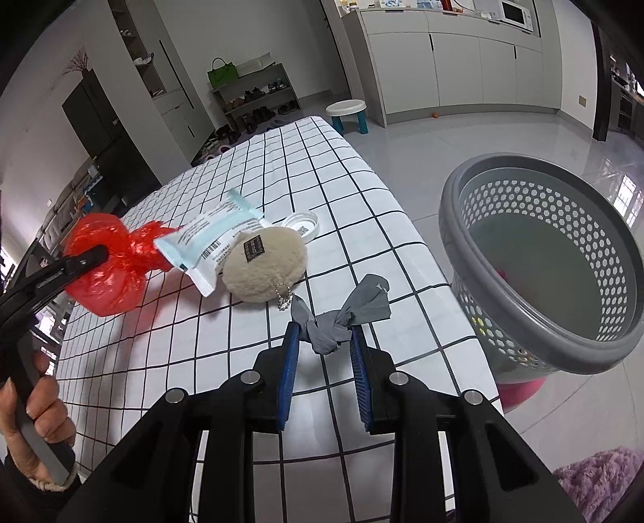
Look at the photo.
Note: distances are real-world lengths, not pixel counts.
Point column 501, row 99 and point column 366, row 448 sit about 225.9 cm from each other.
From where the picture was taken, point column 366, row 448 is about 11.8 cm away.
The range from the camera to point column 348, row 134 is 143.3 cm.
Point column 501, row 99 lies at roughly 116.6 cm from the camera.
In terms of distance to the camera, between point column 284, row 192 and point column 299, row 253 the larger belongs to point column 284, row 192.
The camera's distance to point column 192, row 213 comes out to 36.6 cm.
